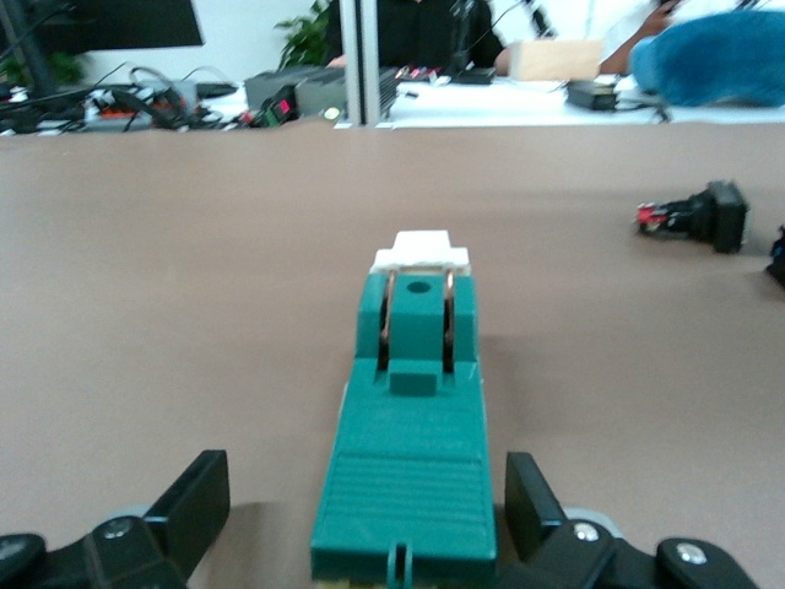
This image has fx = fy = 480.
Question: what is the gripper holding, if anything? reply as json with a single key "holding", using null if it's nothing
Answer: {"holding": null}

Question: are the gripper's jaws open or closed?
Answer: open

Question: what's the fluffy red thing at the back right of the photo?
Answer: it's blue, not red

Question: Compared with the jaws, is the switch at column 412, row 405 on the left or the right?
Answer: I'd say right.

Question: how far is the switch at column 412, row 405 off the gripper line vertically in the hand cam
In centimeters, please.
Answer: Moving 3.2 cm up aligns it.

